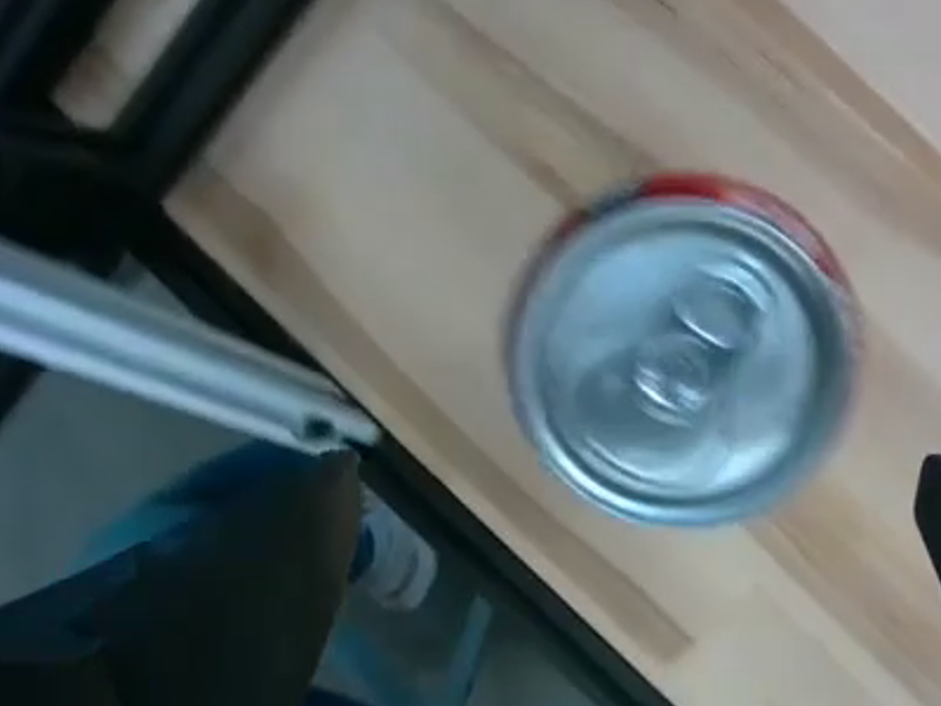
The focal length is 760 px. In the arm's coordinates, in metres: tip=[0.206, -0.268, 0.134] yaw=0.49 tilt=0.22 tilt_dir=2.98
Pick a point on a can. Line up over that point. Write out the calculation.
Can: at (683, 318)
Spot straight below the gripper: (654, 431)
Gap right in the picture ≈ 0.005 m
Gap up in the picture ≈ 0.019 m
Picture right, in the arm's axes = (cos(yaw), sin(yaw)) = (cos(0.49), sin(0.49)) = (0.882, 0.471)
Picture up, in the arm's axes = (-sin(yaw), cos(yaw)) = (-0.471, 0.882)
Move = gap right * picture right + gap up * picture up = 0.005 * (0.882, 0.471) + 0.019 * (-0.471, 0.882) = (-0.005, 0.019) m
New position = tip + move = (0.206, -0.268) + (-0.005, 0.019) = (0.201, -0.249) m
Length of the move = sqrt((-0.005)^2 + 0.019^2) = 0.01965 m
Already lined up (within 0.02 m)? 0.01965 < 0.02, so yes
